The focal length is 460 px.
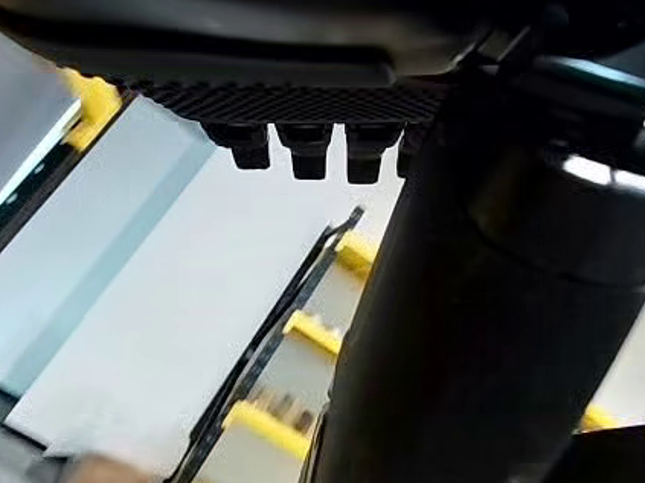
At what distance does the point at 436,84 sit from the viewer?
0.07 meters

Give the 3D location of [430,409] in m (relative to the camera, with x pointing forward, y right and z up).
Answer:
(0.069, 0.016, -0.025)

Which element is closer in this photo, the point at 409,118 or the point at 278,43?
the point at 278,43

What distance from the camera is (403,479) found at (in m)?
0.07

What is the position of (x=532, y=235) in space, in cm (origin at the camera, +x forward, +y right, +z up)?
(5.6, 2.6, 0.1)

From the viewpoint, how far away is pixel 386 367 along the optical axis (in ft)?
0.24

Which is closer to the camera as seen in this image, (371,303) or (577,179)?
(577,179)

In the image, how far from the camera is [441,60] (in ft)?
0.20

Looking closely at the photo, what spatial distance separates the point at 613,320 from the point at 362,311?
3.7 cm

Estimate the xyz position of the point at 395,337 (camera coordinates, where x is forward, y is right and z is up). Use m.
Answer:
(0.070, 0.011, -0.015)

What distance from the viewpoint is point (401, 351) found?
2.75 inches

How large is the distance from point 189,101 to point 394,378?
2.26 inches

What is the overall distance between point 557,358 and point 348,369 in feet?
0.11

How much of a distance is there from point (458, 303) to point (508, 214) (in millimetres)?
15

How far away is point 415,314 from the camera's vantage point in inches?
2.63

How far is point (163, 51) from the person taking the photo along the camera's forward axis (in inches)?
2.38

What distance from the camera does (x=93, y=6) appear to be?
5.5cm

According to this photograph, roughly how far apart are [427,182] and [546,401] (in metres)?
0.04

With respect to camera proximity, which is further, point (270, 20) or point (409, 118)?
point (409, 118)

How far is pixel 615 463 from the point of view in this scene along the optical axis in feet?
0.41
